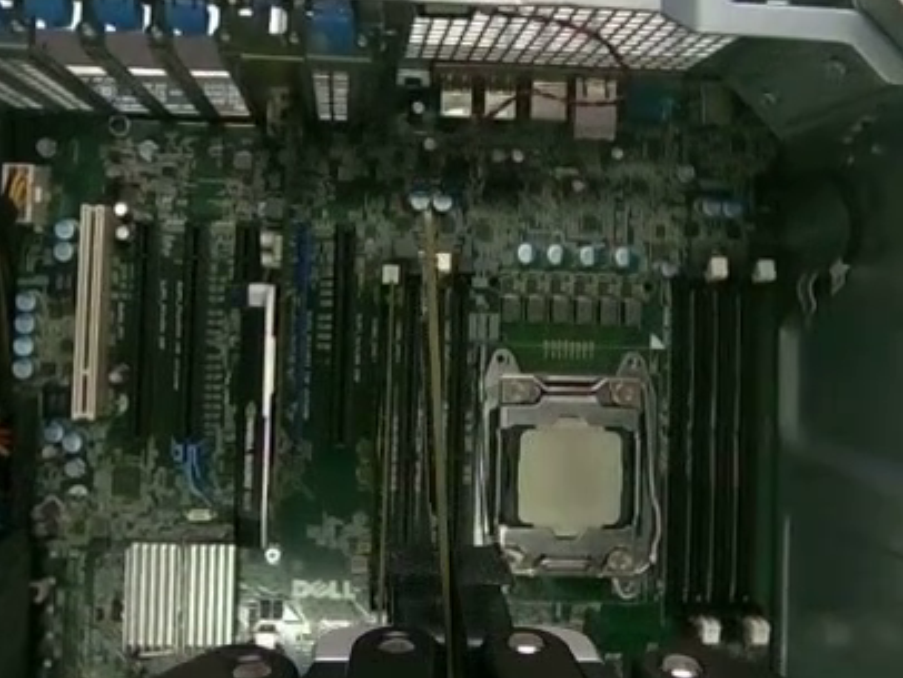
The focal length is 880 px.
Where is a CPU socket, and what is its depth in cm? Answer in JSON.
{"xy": [572, 481], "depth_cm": 36.2}
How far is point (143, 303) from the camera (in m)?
0.360
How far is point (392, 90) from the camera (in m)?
0.365
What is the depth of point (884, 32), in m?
0.246
